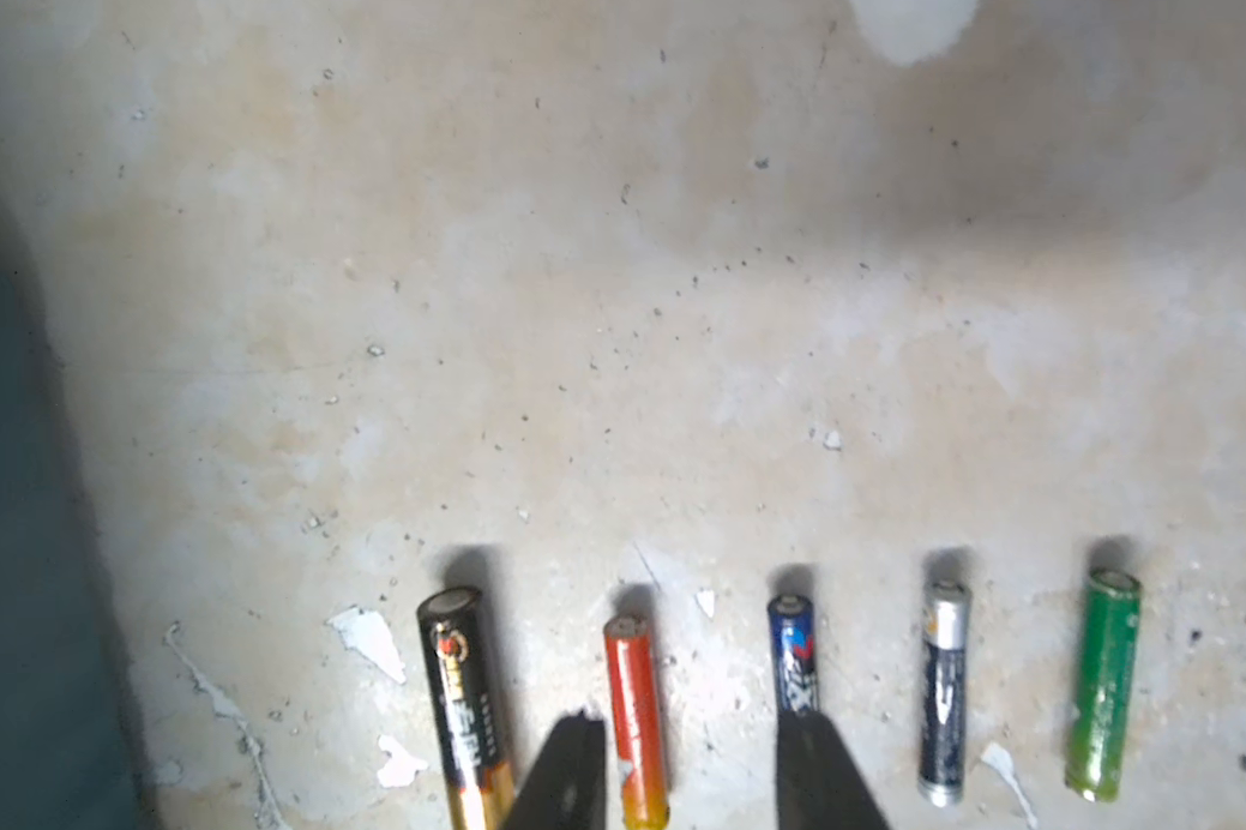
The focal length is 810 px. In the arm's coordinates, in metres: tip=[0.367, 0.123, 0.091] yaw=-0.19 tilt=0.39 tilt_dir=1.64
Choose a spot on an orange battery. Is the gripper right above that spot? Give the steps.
Orange battery: pixel (637, 725)
Going straight down, the gripper lands at: (714, 528)
Gap right in the image ≈ -0.015 m
Gap up in the image ≈ -0.038 m
Image right, in the arm's axes = (cos(yaw), sin(yaw)) = (cos(-0.19), sin(-0.19)) = (0.982, -0.189)
Image up, in the arm's axes = (-sin(yaw), cos(yaw)) = (0.189, 0.982)
Move = gap right * image right + gap up * image up = -0.015 * (0.982, -0.189) + (-0.038) * (0.189, 0.982) = (-0.022, -0.034) m
Target = tip + move = (0.367, 0.123) + (-0.022, -0.034) = (0.345, 0.089) m
Length of the move = sqrt((-0.022)^2 + (-0.034)^2) = 0.040 m
Lined up (within 0.02 m)? 0.040 >= 0.02, so no
